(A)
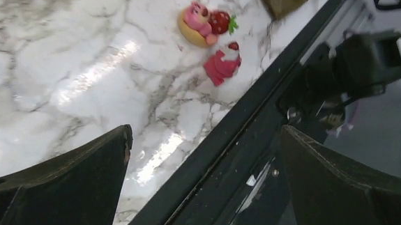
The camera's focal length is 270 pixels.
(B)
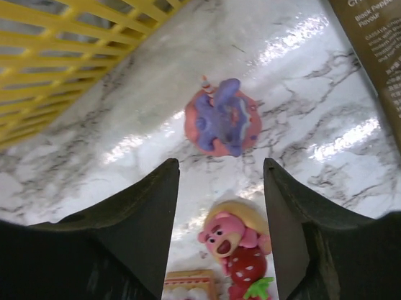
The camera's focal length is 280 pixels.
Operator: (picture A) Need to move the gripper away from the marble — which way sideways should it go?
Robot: right
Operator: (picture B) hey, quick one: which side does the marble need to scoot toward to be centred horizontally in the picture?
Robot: left
